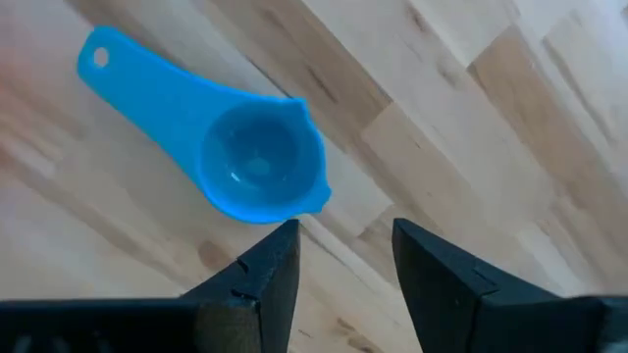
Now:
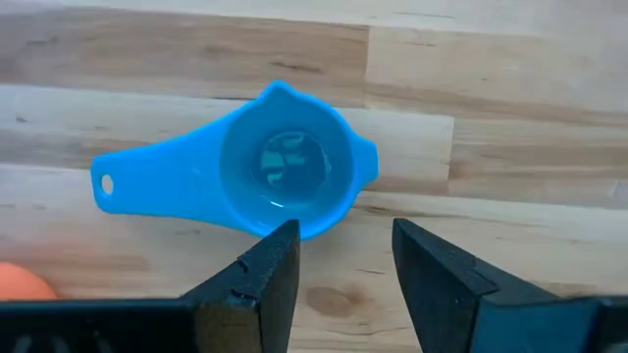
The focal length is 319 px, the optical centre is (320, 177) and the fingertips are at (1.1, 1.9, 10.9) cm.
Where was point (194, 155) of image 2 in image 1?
[199, 102]
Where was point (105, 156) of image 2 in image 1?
[115, 34]
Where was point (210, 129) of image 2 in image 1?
[229, 95]
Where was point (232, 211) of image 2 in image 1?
[197, 162]
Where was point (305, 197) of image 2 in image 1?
[256, 182]
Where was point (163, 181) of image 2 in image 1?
[155, 99]
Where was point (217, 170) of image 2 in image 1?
[208, 127]
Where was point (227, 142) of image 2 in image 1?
[233, 113]
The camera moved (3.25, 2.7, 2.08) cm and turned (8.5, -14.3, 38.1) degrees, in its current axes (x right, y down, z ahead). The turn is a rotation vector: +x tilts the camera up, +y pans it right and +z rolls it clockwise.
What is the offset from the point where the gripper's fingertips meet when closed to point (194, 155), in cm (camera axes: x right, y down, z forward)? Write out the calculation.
Same point in image 1: (199, 102)
Lens distortion: small
With the camera's turn undone = (199, 102) rotated by (-8.5, 14.3, -38.1) degrees = (275, 210)
Disparity in x = 275 − 194 = 81 px
Pixels from centre = 275 − 320 = -45 px
Depth = (focal length × move right − pixels from centre × move ahead) / disparity = (319 × 3.25 − (-45) × 2.08) / 81 = (1036.75 − (-93.6)) / 81 = 1130.35 / 81 = 14.0 cm
Right of the camera = (x − centre x) × depth / focal length = (194 − 320) × 14.0 / 319 = -5.5 cm
Down from the camera = (y − centre y) × depth / focal length = (155 − 177) × 14.0 / 319 = -1.0 cm
Offset = (right, down, depth) − fingertips = (-5.5, -1.0, 14.0) − (1.1, 1.9, 10.9) = (-6.6, -2.9, 3.1) cm
Would closing now pinch that exact spot? no
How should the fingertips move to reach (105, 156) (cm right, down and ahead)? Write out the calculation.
Same point in image 1: (115, 34)
Lens distortion: small
With the camera's turn undone = (115, 34) rotated by (-8.5, 14.3, -38.1) degrees = (190, 207)
Disparity in x = 190 − 105 = 85 px
Pixels from centre = 190 − 320 = -130 px
Depth = (focal length × move right − pixels from centre × move ahead) / disparity = (319 × 3.25 − (-130) × 2.08) / 85 = (1036.75 − (-270.4)) / 85 = 1307.15 / 85 = 15.4 cm
Right of the camera = (x − centre x) × depth / focal length = (105 − 320) × 15.4 / 319 = -10.4 cm
Down from the camera = (y − centre y) × depth / focal length = (156 − 177) × 15.4 / 319 = -1.0 cm
Offset = (right, down, depth) − fingertips = (-10.4, -1.0, 15.4) − (1.1, 1.9, 10.9) = (-11.5, -2.9, 4.5) cm
Would closing now pinch that exact spot? no
